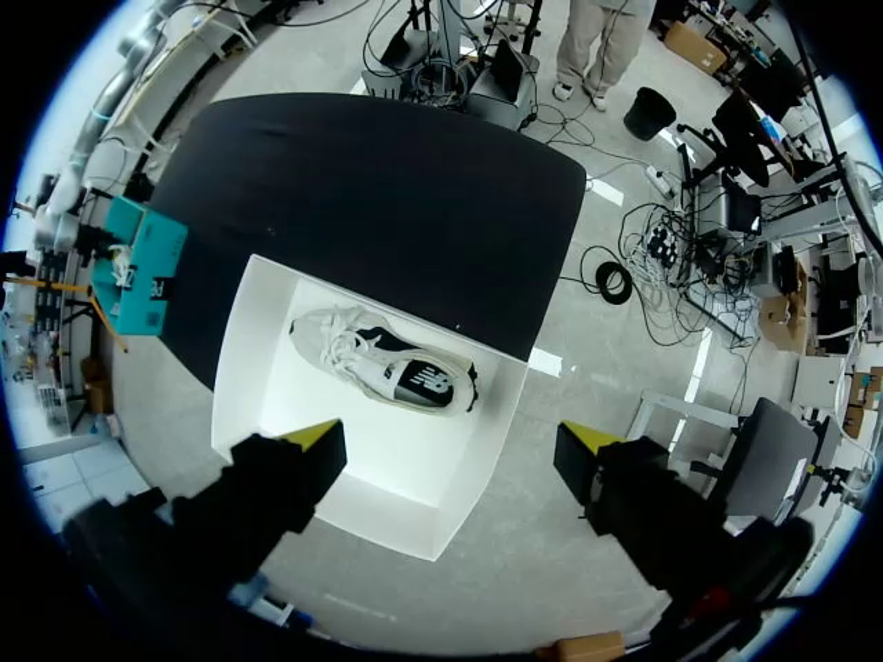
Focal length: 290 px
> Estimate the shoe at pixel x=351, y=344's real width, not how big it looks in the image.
roughly 8.9 cm
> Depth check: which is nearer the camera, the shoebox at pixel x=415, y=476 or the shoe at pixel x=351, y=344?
The shoe is nearer.
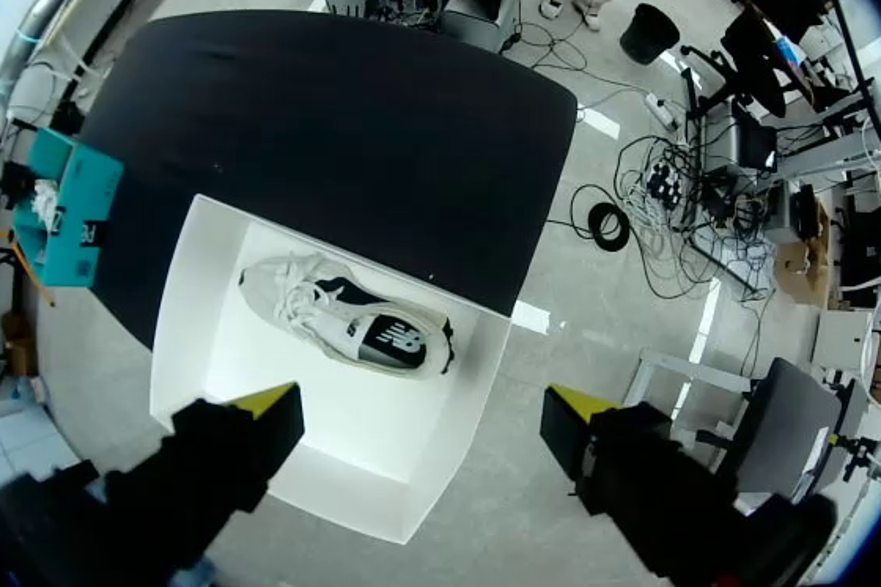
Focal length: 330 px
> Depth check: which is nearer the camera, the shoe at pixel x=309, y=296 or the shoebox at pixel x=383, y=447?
The shoe is nearer.
